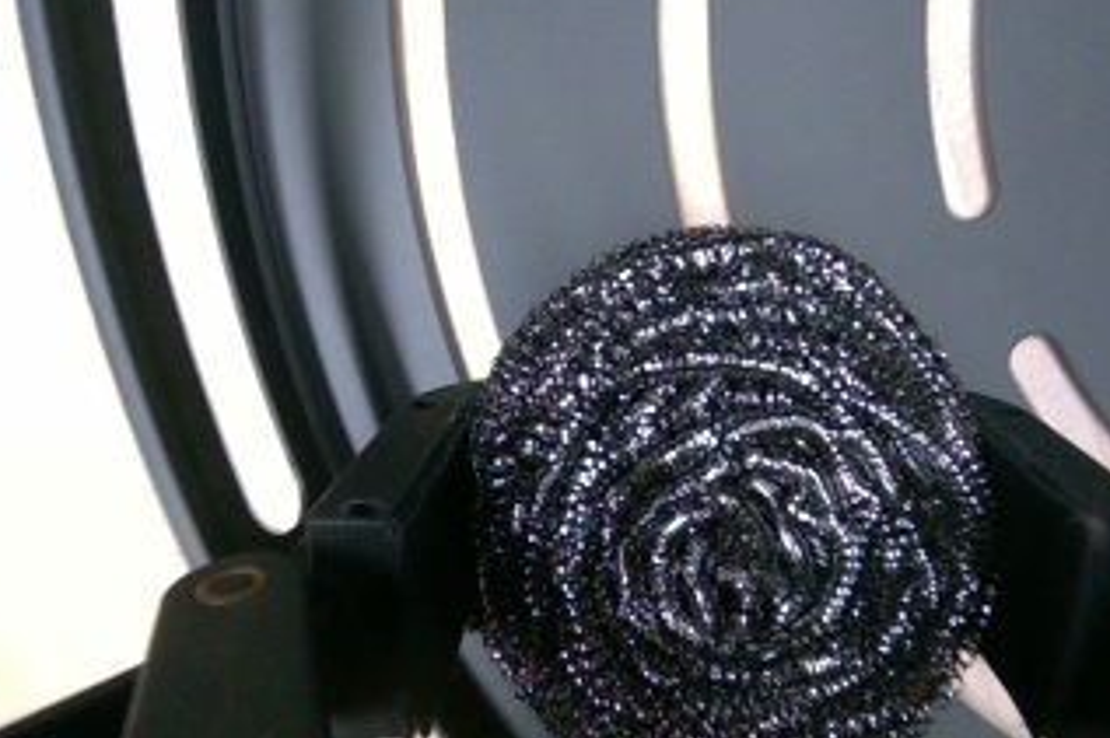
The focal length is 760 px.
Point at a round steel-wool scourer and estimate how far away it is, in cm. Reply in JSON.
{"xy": [737, 526], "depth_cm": 6.9}
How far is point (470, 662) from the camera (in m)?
0.116
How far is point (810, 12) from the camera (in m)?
0.115
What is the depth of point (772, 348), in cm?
7.0
